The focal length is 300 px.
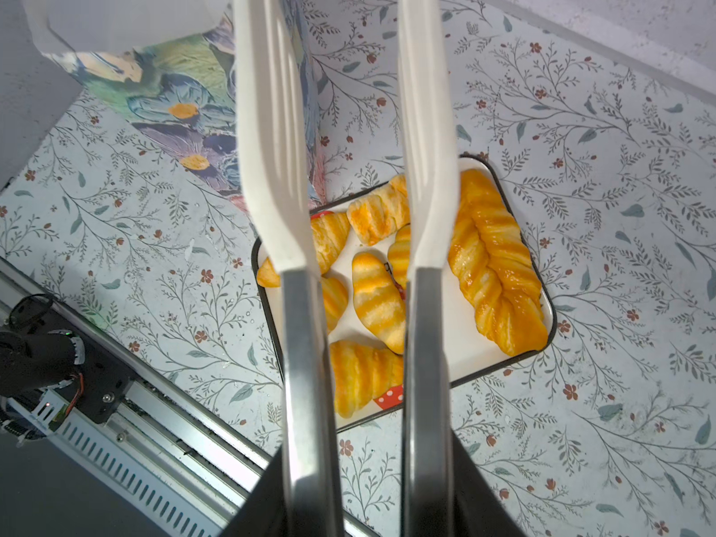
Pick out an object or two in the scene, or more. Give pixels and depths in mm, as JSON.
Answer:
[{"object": "tray", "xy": [546, 296], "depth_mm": 371}, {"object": "long twisted loaf", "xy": [493, 264], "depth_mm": 372}]

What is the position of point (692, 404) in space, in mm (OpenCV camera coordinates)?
(414, 157, 353)

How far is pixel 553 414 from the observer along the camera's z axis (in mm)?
367

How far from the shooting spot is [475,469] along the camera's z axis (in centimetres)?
6.1

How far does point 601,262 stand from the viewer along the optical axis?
0.389 meters

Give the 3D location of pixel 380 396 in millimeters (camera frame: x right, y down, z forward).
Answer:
(30, 150, 382)

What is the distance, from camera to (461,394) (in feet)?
1.249

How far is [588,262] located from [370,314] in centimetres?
30.2

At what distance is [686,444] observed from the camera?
1.141 feet

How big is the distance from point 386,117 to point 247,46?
1.379 ft

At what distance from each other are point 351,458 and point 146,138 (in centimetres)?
53.0

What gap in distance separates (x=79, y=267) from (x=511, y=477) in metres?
0.644

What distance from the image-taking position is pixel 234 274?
43.3 cm

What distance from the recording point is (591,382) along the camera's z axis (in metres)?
0.368

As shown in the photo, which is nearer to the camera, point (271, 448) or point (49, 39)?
point (49, 39)

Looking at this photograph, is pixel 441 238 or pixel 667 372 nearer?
pixel 441 238

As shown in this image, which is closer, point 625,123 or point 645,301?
point 645,301

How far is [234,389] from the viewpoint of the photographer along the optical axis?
0.408 metres
